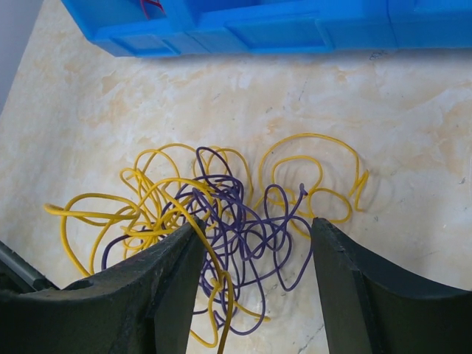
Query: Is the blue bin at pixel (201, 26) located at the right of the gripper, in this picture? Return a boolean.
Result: false
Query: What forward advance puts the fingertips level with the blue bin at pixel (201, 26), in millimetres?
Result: 156mm
